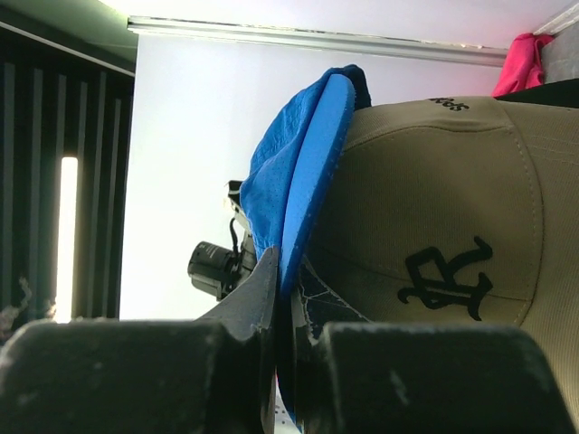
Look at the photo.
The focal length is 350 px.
Query: Depth estimate for the spot at x=241, y=151, please.
A: 31 cm B: 54 cm C: 93 cm
Result: C
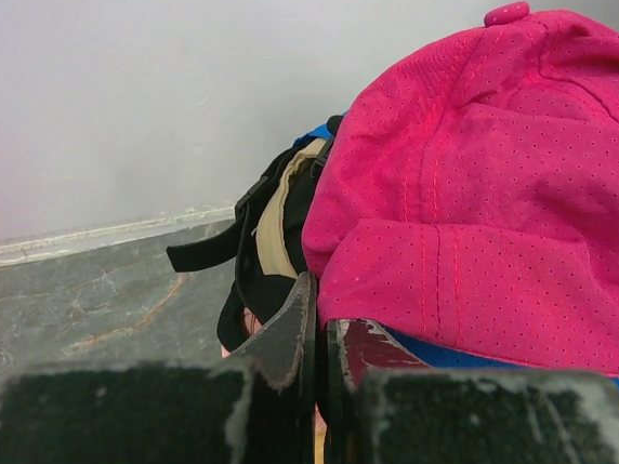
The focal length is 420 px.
Query: Depth estimate for the spot at x=69, y=226, please.
A: 47 cm B: 31 cm C: 71 cm D: 20 cm
Result: A
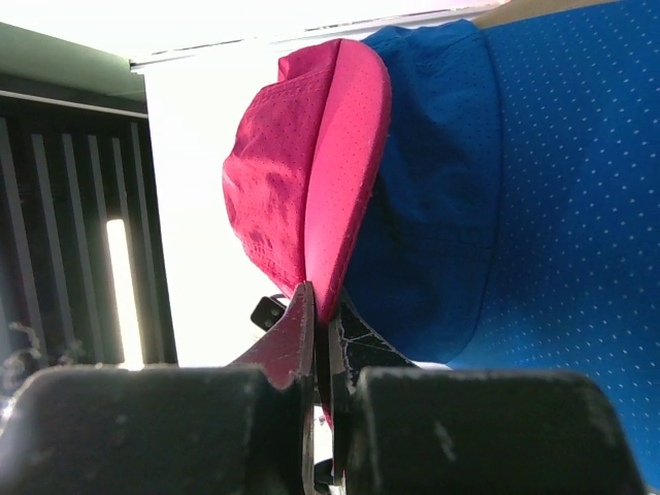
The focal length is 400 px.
Query: Depth estimate for the spot at x=13, y=198, please.
A: 45 cm B: 131 cm C: 222 cm D: 77 cm
Result: C
